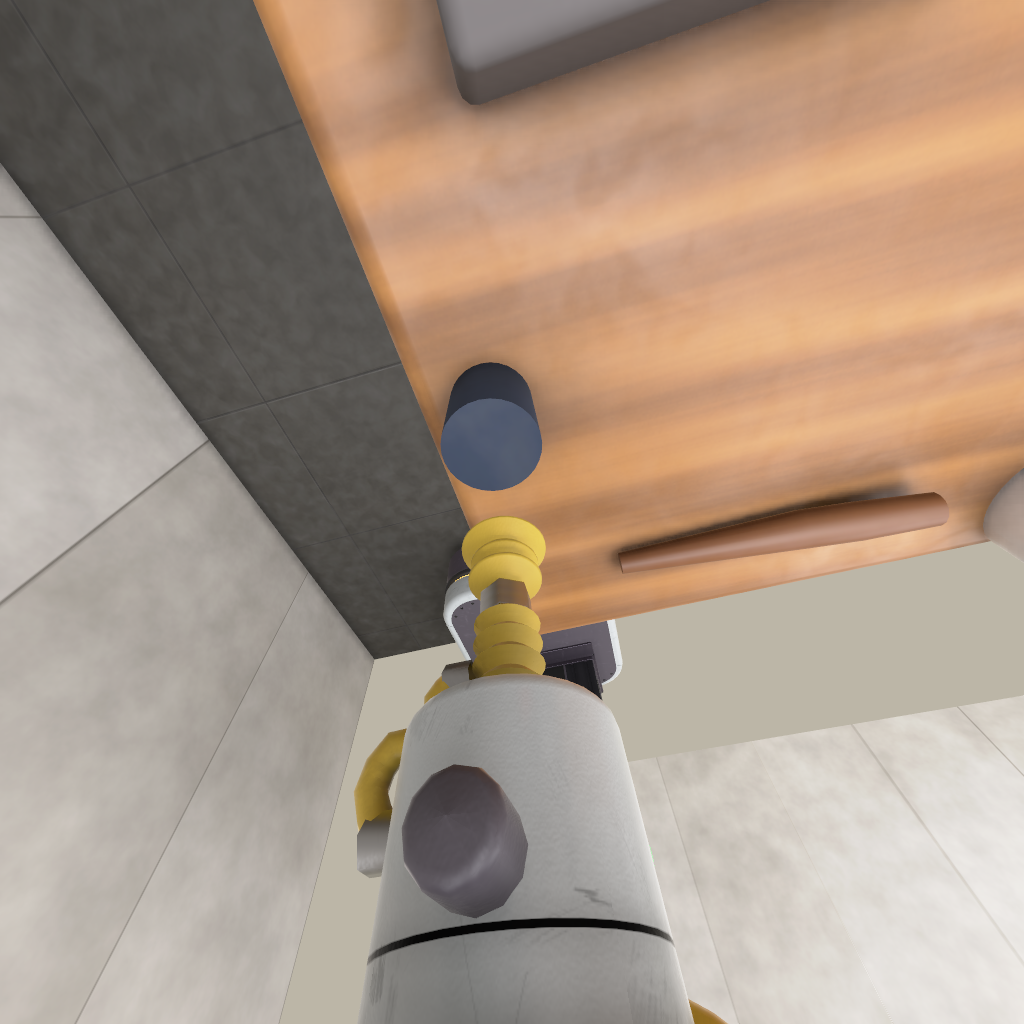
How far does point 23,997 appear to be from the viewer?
567 millimetres

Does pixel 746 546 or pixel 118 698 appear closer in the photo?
pixel 746 546

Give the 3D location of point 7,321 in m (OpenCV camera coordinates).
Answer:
(-0.887, -0.335, 0.734)

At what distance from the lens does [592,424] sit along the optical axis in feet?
0.73

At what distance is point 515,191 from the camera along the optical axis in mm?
165

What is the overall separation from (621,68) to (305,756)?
1476 millimetres

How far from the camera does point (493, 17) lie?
105 mm

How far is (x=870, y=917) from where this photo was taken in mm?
1628

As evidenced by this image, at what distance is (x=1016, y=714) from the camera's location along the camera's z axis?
200.7 centimetres

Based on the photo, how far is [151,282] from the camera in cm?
90.2

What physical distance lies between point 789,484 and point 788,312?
0.10m

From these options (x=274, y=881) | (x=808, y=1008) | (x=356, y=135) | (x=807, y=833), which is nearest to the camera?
(x=356, y=135)

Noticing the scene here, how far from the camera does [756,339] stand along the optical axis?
7.92 inches

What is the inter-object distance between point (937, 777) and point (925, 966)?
736 millimetres

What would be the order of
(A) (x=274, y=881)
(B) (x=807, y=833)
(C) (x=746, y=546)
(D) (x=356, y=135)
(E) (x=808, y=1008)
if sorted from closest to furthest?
(D) (x=356, y=135) → (C) (x=746, y=546) → (A) (x=274, y=881) → (E) (x=808, y=1008) → (B) (x=807, y=833)

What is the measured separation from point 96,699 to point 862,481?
3.634 ft

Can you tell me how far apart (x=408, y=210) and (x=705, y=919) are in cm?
254.6

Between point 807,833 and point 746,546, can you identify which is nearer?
point 746,546

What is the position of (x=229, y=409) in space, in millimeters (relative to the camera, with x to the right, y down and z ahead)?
(-723, -262, 1069)

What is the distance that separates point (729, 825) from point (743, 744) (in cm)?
40.0

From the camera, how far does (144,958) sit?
27.90 inches

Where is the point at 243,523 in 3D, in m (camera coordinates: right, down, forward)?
(-0.748, 0.032, 1.162)
